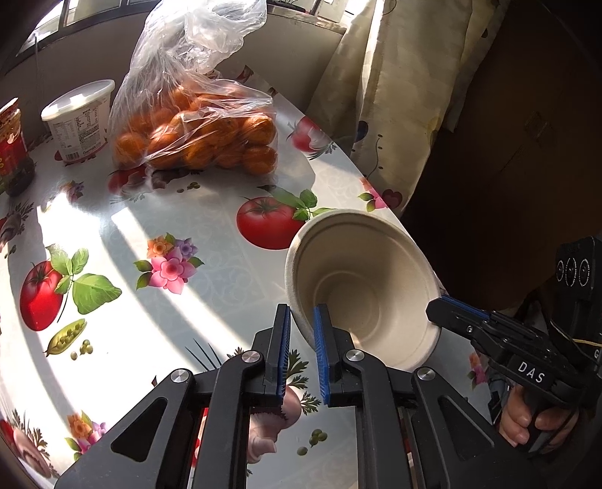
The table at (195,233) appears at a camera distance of 18.9 cm.
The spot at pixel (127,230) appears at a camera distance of 16.6 cm.
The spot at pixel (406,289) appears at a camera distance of 18.4 cm.
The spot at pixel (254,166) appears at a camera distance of 23.9 cm.
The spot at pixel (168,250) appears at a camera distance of 17.2 cm.
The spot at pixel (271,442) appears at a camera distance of 11.7 cm.
